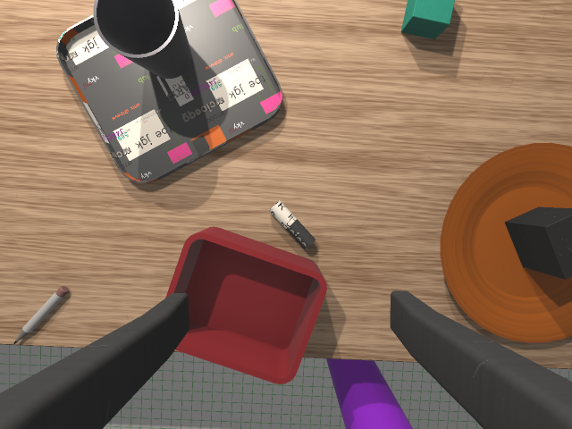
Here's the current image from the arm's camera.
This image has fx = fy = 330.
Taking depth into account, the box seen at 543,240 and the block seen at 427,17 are 27.4 cm apart.
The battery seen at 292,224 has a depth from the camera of 38.6 cm.
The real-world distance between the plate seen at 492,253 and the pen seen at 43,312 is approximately 55.7 cm.
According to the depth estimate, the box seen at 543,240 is 35.2 cm from the camera.
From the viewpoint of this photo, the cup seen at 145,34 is 37.0 cm away.
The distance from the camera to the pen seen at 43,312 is 39.5 cm.
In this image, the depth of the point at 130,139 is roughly 39.2 cm.
